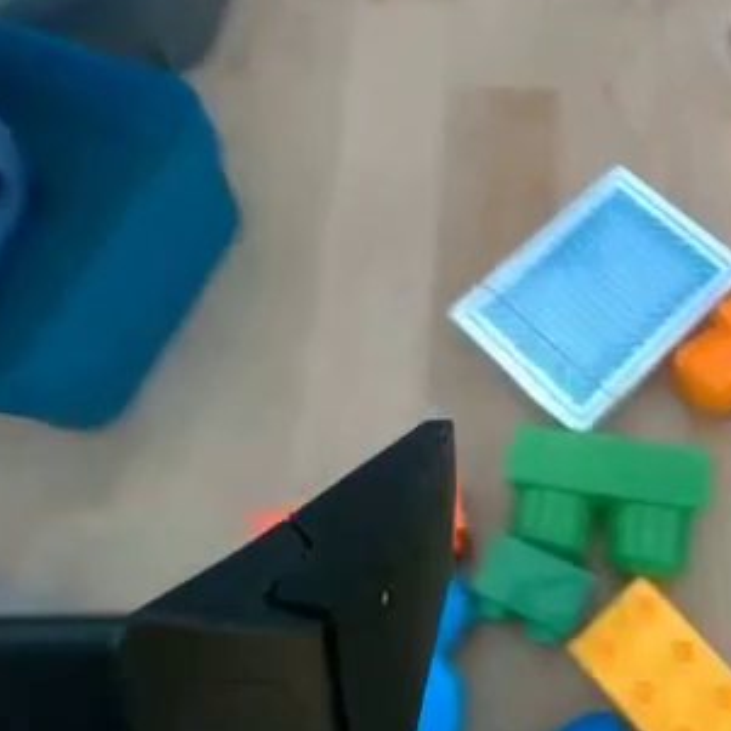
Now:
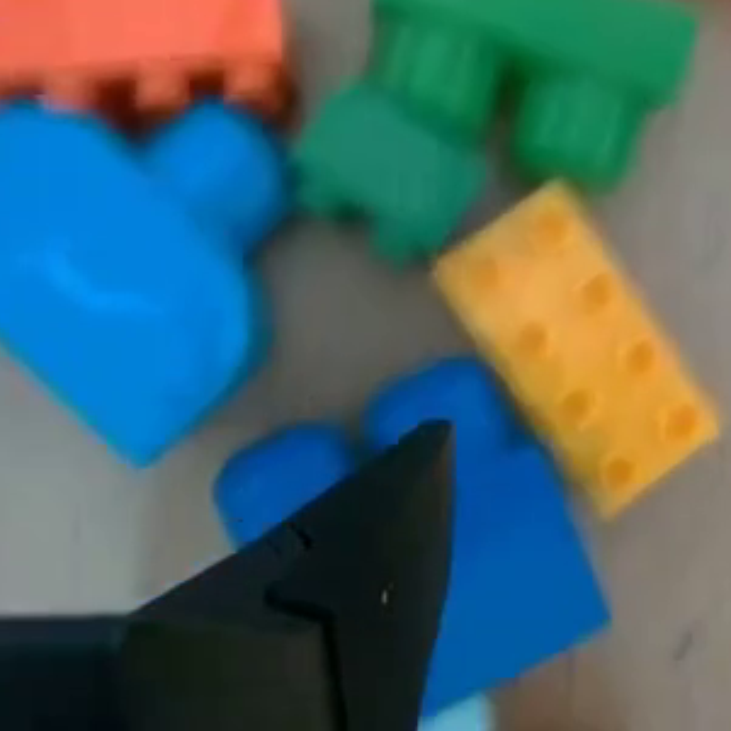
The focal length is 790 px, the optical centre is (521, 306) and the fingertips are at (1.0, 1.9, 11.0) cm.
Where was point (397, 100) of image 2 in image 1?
[530, 541]
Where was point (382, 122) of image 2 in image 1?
[523, 555]
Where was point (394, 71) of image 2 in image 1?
[527, 523]
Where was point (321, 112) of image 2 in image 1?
[486, 555]
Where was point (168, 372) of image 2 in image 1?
out of view
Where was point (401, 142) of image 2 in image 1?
[537, 565]
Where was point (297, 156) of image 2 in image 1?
[475, 584]
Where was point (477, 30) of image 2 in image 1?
[573, 490]
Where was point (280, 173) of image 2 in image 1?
[465, 596]
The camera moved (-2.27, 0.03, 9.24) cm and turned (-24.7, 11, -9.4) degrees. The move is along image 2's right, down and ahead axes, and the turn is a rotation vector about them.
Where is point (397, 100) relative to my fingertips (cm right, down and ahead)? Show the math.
In image 1: (530, 541)
Lens distortion: small
Corrected for the turn = (530, 541) rotated by (24.7, -11, 9.4) degrees = (367, 180)
Parallax in y = 180 - 100 = 80 px
Pixels from centre = 180 - 306 = -126 px
Depth = (focal length · move down - pixels from centre · move ahead) / parallax = (790 · 0.03 - (-126) · 9.24) / 80 = (23.7 - (-1164.24)) / 80 = 1187.94 / 80 = 14.8 cm
Right of the camera = (x - centre x) · depth / focal length = (397 - 521) · 14.8 / 790 = -2.3 cm
Down from the camera = (y - centre y) · depth / focal length = (100 - 306) · 14.8 / 790 = -3.9 cm
From the fingertips = (right, down, depth) - fingertips = (-2.3, -3.9, 14.8) - (1.0, 1.9, 11.0) = (-3.3, -5.8, 3.8) cm
Would closing now pinch that exact spot? no
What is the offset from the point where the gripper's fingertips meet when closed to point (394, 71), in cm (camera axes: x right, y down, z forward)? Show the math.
In image 1: (527, 523)
Lens distortion: small
Corrected for the turn = (527, 523) rotated by (24.7, -11, 9.4) degrees = (366, 163)
Parallax in y = 163 - 71 = 92 px
Pixels from centre = 163 - 306 = -143 px
Depth = (focal length · move down - pixels from centre · move ahead) / parallax = (790 · 0.03 - (-143) · 9.24) / 92 = (23.7 - (-1321.32)) / 92 = 1345.02 / 92 = 14.6 cm
Right of the camera = (x - centre x) · depth / focal length = (394 - 521) · 14.6 / 790 = -2.3 cm
Down from the camera = (y - centre y) · depth / focal length = (71 - 306) · 14.6 / 790 = -4.3 cm
From the fingertips = (right, down, depth) - fingertips = (-2.3, -4.3, 14.6) - (1.0, 1.9, 11.0) = (-3.3, -6.2, 3.6) cm
Would closing now pinch that exact spot? no
